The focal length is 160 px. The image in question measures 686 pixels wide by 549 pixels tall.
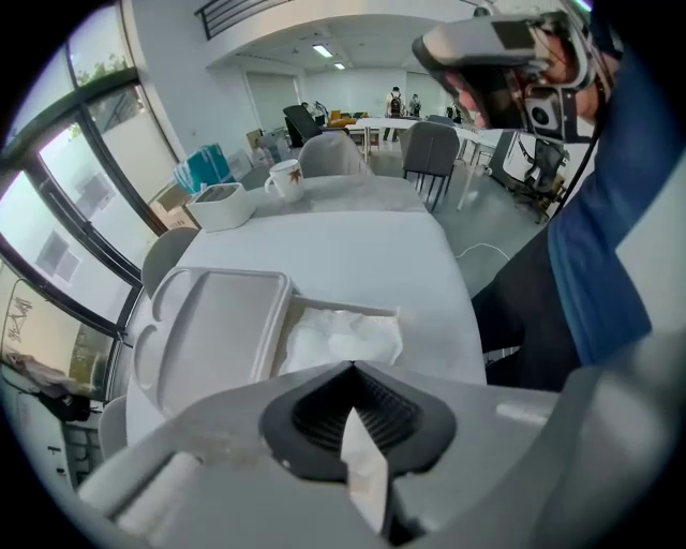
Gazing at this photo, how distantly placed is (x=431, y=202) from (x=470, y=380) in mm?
2045

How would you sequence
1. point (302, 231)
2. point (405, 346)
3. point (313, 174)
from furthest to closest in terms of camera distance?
point (313, 174), point (302, 231), point (405, 346)

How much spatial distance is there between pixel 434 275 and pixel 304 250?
0.735 feet

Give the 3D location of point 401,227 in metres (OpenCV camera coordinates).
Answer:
(0.106, -0.100, 0.300)

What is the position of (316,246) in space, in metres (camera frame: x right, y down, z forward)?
(-0.055, -0.060, 0.287)

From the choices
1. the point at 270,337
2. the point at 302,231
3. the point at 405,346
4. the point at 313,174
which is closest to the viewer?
the point at 270,337

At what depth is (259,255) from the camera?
28.8cm

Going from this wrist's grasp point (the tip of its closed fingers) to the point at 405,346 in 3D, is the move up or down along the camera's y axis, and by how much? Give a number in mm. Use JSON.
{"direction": "down", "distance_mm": 31}

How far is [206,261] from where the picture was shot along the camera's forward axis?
0.300m

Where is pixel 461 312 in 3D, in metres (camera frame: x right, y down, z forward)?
(0.164, 0.048, 0.202)

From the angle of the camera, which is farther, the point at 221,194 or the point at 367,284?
the point at 221,194

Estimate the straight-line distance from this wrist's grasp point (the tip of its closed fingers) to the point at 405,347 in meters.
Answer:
0.104

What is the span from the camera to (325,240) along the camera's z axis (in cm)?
29.2

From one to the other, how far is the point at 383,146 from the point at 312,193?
3921mm

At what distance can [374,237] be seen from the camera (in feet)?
0.945

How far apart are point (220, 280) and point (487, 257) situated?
1.862m

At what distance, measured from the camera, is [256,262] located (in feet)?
0.921

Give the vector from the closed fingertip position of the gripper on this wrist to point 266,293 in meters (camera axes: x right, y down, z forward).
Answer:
(-0.091, -0.039, 0.047)

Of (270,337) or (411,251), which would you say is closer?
(270,337)

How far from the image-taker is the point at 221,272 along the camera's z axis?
0.568 feet

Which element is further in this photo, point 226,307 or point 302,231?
point 302,231

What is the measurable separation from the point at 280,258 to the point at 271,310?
0.156 metres

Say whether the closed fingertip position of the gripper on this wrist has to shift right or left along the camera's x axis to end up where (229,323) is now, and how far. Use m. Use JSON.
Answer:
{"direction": "left", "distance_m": 0.128}

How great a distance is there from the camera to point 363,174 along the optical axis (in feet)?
2.274

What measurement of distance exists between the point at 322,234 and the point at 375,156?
131.45 inches

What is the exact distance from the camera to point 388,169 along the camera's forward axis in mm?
2236

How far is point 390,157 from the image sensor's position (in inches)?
102.13
